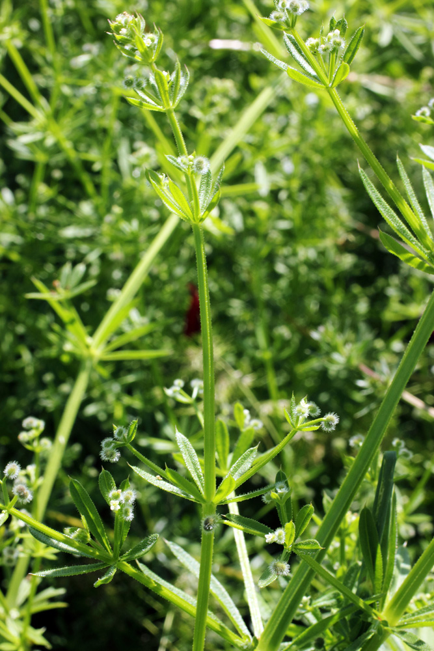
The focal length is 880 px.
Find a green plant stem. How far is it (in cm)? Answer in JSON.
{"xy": [206, 364], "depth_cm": 19.8}
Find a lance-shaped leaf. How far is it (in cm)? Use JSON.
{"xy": [213, 588], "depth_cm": 22.6}
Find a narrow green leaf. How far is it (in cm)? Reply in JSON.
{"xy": [390, 547], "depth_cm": 21.6}
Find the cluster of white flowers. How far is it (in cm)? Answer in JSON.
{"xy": [326, 43], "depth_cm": 19.5}
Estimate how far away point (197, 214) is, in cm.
19.7
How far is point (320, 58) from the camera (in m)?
0.20
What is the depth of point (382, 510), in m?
0.22
